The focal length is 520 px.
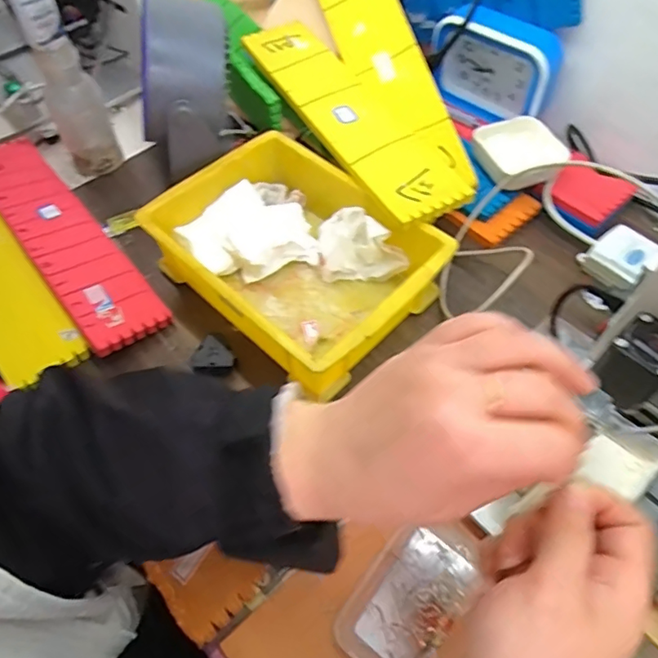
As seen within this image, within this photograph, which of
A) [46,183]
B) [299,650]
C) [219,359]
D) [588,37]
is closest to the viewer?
[299,650]

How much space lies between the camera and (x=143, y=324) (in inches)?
18.94

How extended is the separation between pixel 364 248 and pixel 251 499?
0.308 meters

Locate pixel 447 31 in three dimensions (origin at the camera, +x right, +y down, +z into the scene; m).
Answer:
(0.134, -0.336, 0.577)

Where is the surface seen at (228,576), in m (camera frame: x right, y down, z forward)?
(-0.068, 0.169, 0.364)

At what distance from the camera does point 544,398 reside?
0.230 metres

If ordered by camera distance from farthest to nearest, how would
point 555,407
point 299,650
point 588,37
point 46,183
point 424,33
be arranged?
point 424,33 > point 46,183 > point 588,37 > point 299,650 > point 555,407

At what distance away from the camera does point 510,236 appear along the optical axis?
55.6cm

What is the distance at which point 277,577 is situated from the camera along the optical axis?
379 millimetres

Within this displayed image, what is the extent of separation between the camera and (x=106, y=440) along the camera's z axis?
25.6cm

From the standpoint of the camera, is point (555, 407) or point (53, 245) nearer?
point (555, 407)

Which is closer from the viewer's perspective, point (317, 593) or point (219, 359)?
point (317, 593)

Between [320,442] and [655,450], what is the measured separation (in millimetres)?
263

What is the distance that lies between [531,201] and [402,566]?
0.389 metres

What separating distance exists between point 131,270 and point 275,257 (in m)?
0.146

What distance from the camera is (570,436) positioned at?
0.716ft

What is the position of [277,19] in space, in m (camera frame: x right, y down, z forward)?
(-0.070, -0.416, 0.683)

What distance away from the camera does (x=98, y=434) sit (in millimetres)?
258

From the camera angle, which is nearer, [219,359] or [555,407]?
[555,407]

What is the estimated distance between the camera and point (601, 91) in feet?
1.724

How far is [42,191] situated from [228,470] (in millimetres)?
479

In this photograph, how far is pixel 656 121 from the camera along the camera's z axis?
0.500m

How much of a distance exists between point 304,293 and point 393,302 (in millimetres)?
113
